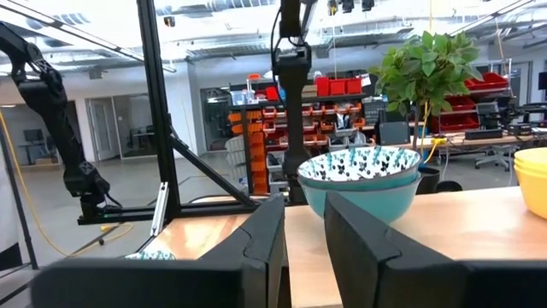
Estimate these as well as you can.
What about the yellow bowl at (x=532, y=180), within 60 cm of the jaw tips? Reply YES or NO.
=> YES
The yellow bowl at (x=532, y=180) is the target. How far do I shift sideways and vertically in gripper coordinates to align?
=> 24.3 cm right, 6.0 cm down
